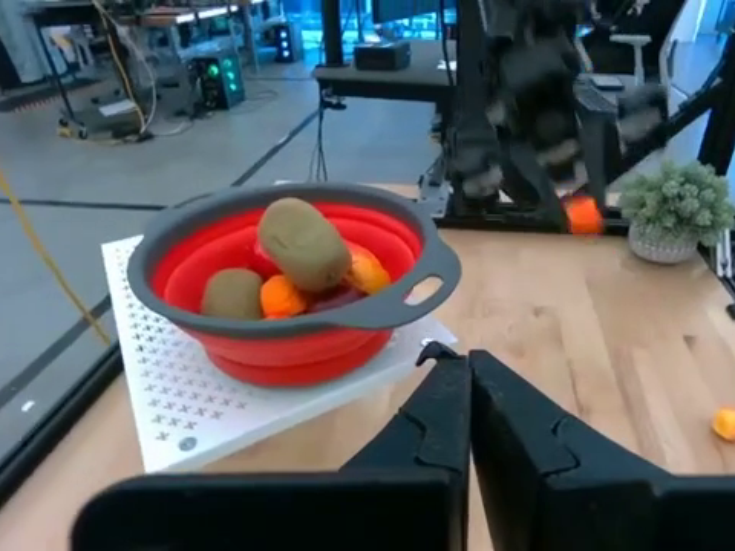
Q: How far does the camera sit from the point at x=261, y=312? Answer in a sentence.
A: The point at x=261, y=312 appears at a camera distance of 34.5 centimetres.
Q: Give me the range from the camera to the point at x=245, y=466. Answer in a sentence.
A: The point at x=245, y=466 is at a depth of 44.7 centimetres.
Q: distance camera the point at x=366, y=207
Answer in a sentence.
A: Along the camera's viewing axis, the point at x=366, y=207 is 40.9 centimetres out.
Q: hey which is further back, the point at x=111, y=225 or the point at x=111, y=173
Answer in a sentence.
A: Comparing the point at x=111, y=225 with the point at x=111, y=173, the object at greater depth is the point at x=111, y=173.
Q: How far is the point at x=521, y=290 from me, looking through this camera? Answer in a sentence.
A: The point at x=521, y=290 appears at a camera distance of 65.0 centimetres.
Q: What is the Euclidean distance between the point at x=261, y=312 and the point at x=329, y=98? Answer in a sentence.
A: In the real scene, the point at x=261, y=312 and the point at x=329, y=98 are separated by 109.0 centimetres, point to point.
Q: Depth estimate for the point at x=329, y=98, please. Answer in a sentence.
A: From the viewpoint of this photo, the point at x=329, y=98 is 131.8 centimetres away.
